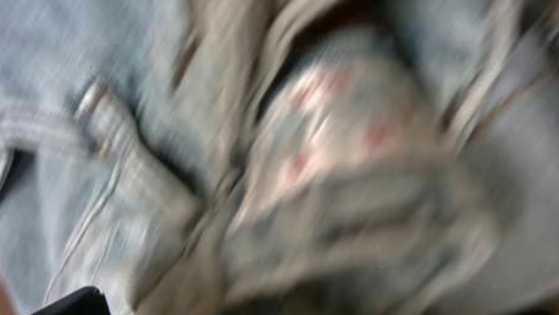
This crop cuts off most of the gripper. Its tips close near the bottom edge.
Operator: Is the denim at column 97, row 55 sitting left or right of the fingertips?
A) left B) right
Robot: A
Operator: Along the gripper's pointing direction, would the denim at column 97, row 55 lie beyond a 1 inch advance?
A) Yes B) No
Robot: A
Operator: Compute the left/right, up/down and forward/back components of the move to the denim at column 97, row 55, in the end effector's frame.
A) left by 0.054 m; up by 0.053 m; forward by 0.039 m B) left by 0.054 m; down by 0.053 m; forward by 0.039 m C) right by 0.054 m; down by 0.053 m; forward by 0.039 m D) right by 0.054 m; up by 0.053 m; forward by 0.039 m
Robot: A
